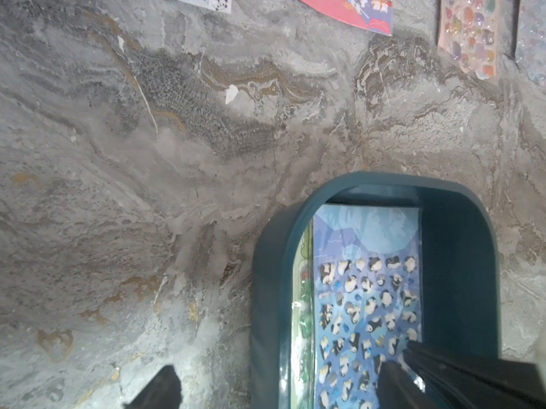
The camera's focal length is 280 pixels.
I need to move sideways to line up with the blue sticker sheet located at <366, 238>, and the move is 6.0 centimeters to the right.
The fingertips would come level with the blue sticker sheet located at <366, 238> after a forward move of 10.6 centimeters.
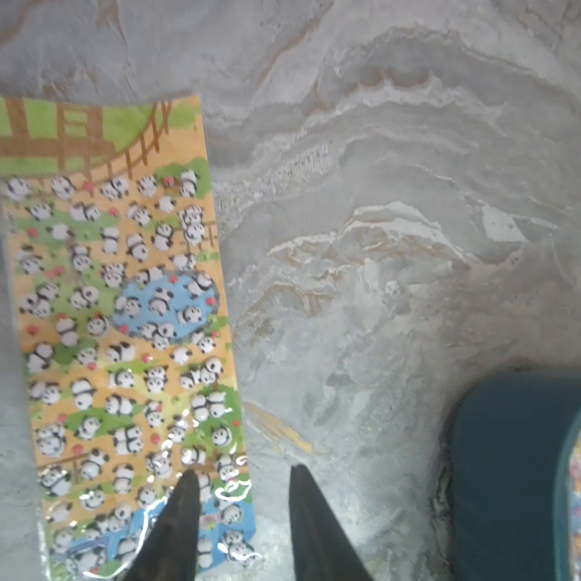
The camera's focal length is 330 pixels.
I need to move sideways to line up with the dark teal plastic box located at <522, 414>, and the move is 13.3 centimeters to the right.
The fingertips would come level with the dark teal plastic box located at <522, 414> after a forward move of 5.3 centimeters.
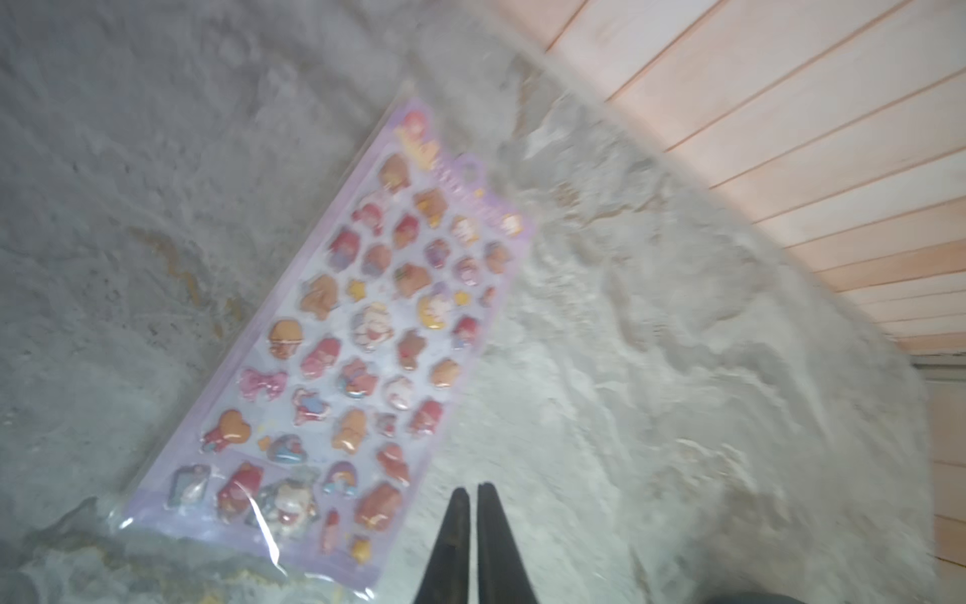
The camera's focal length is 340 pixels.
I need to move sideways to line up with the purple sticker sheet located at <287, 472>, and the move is 7.6 centimeters to the left.
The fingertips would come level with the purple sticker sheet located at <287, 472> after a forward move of 3.2 centimeters.
